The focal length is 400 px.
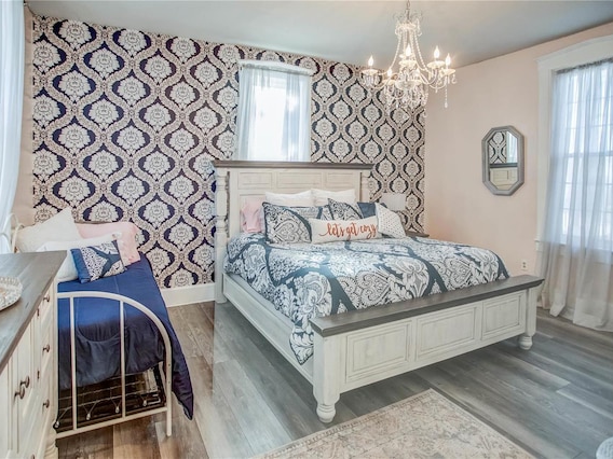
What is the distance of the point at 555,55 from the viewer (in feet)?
12.5

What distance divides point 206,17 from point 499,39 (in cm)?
272

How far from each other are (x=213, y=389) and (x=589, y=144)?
3701 millimetres

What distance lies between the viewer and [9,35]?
2.42 meters

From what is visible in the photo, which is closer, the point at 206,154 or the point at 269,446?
the point at 269,446

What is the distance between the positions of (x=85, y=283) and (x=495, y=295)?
2.75 metres

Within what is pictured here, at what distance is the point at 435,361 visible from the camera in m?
2.52

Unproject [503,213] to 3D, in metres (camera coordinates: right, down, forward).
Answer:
(2.17, -0.17, 4.42)

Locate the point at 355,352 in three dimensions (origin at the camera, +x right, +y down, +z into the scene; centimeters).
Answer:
(27, 68, 220)

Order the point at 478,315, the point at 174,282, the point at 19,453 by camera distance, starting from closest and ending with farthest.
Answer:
the point at 19,453 < the point at 478,315 < the point at 174,282

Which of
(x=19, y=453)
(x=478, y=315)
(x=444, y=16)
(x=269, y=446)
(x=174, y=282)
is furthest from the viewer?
(x=174, y=282)

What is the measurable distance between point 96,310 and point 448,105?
4.57 meters

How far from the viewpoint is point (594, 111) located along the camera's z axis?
3.54 m

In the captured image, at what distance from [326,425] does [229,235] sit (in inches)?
91.4

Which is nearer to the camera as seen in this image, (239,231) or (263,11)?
(263,11)

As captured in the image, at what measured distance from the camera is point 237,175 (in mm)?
4005

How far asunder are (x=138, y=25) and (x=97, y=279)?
2.32 meters

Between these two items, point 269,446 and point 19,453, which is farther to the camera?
point 269,446

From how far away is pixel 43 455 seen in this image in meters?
1.51

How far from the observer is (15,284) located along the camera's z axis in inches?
47.5

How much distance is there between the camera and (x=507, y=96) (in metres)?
4.29

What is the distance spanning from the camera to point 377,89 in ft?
16.3

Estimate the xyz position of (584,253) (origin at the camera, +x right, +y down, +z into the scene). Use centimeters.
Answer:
(249, 22, 361)
